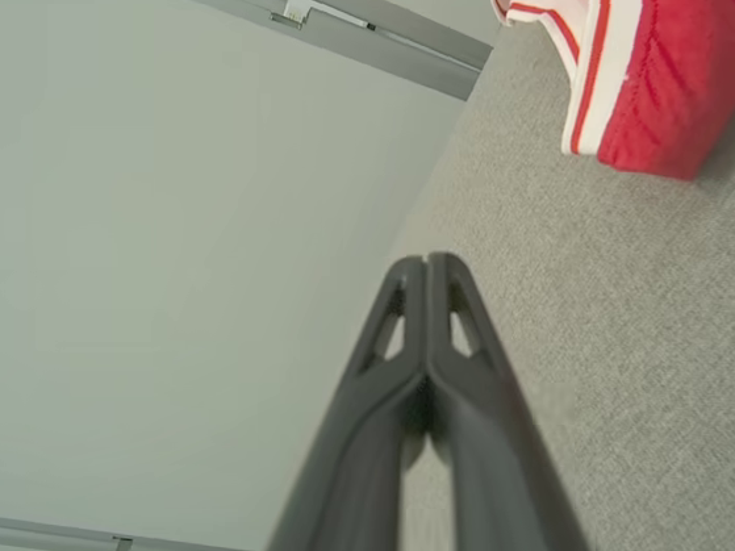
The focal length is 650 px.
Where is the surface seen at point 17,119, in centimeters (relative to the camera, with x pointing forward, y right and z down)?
(61.4, -32.5, -14.7)

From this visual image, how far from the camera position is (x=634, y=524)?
0.18m

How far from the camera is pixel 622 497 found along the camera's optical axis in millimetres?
191

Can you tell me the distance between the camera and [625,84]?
173 millimetres

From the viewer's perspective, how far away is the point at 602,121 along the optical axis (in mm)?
180

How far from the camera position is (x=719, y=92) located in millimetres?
169

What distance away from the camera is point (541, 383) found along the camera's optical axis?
0.797 ft

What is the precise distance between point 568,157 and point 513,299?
64 millimetres

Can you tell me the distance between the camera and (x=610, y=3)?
17.9 cm

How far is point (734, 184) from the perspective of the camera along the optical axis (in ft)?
0.57

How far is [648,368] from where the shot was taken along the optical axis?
0.19 meters

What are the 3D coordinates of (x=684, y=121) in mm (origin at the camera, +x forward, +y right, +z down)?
(171, 88, -42)

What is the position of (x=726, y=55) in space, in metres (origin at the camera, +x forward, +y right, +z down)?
(0.166, 0.097, -0.059)
